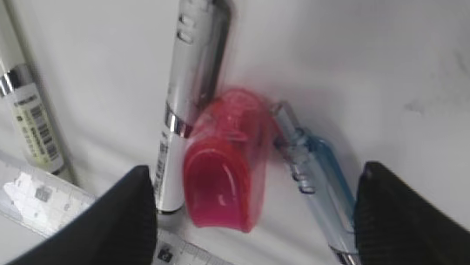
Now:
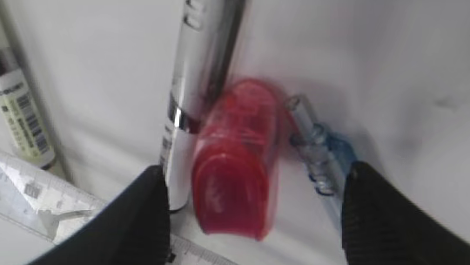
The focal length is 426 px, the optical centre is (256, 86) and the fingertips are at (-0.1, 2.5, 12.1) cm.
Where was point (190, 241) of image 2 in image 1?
[186, 241]
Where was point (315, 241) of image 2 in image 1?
[300, 238]
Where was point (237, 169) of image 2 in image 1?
[223, 163]
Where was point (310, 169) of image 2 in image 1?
[292, 169]
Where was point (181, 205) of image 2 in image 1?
[177, 206]
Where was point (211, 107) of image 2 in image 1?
[202, 112]
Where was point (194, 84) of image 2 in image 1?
[187, 92]
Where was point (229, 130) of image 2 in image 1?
[216, 129]
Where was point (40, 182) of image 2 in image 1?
[50, 186]
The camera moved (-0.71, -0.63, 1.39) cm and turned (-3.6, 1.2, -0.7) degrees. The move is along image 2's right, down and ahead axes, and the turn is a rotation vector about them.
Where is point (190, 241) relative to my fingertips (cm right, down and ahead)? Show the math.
Same point in image 1: (186, 241)
Lens distortion: small
With the camera's turn undone = (186, 241) rotated by (3.6, -1.2, 0.7) degrees = (177, 211)
Shift in y = 211 - 241 = -30 px
Pixels from centre = 211 - 86 = 125 px
Depth = (focal length * move down - pixels from centre * move ahead) / shift = (426 * (-0.63) - 125 * 1.39) / (-30) = (-268.38 - 173.75) / (-30) = -442.13 / (-30) = 14.7 cm
Right of the camera = (x - centre x) * depth / focal length = (190 - 256) * 14.7 / 426 = -2.3 cm
Down from the camera = (y - centre y) * depth / focal length = (241 - 86) * 14.7 / 426 = 5.3 cm
Offset = (right, down, depth) - fingertips = (-2.3, 5.3, 14.7) - (-0.1, 2.5, 12.1) = (-2.2, 2.8, 2.6) cm
Is that point where the fingertips would close? no
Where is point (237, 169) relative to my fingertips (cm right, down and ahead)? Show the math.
Same point in image 1: (223, 163)
Lens distortion: small
With the camera's turn undone = (223, 163) rotated by (3.6, -1.2, 0.7) degrees = (214, 135)
Shift in y = 135 - 169 = -34 px
Pixels from centre = 135 - 86 = 49 px
Depth = (focal length * move down - pixels from centre * move ahead) / shift = (426 * (-0.63) - 49 * 1.39) / (-34) = (-268.38 - 68.11) / (-34) = -336.49 / (-34) = 9.9 cm
Right of the camera = (x - centre x) * depth / focal length = (237 - 256) * 9.9 / 426 = -0.4 cm
Down from the camera = (y - centre y) * depth / focal length = (169 - 86) * 9.9 / 426 = 1.9 cm
Offset = (right, down, depth) - fingertips = (-0.4, 1.9, 9.9) - (-0.1, 2.5, 12.1) = (-0.3, -0.6, -2.2) cm
Is that point where the fingertips would close? maybe
